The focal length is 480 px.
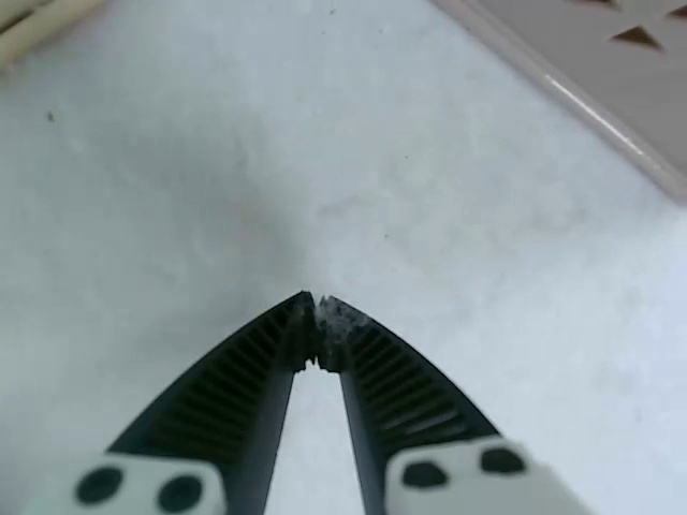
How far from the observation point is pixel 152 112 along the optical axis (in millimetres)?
133

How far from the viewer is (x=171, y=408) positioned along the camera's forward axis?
0.304ft

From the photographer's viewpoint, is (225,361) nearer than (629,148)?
Yes

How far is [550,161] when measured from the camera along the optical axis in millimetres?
164

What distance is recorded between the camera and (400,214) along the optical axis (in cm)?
15.1

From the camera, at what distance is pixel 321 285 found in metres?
0.144

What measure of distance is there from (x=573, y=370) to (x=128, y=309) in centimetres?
14.2

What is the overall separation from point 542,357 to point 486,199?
0.055 metres

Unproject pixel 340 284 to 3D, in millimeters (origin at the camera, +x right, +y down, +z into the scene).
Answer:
(-4, 8, 146)

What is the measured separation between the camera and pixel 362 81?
0.148 metres

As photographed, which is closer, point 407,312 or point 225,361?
point 225,361

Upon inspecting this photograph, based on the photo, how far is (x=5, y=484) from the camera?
12.2 centimetres

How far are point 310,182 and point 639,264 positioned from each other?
0.120 m

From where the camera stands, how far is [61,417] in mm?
126

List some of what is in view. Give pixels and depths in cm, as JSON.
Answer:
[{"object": "basket wall", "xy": [601, 64], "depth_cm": 14.1}]

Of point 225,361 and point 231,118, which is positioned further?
point 231,118

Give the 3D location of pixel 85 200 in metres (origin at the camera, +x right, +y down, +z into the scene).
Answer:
(-0.070, -0.015, 0.128)

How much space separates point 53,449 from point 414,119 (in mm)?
137
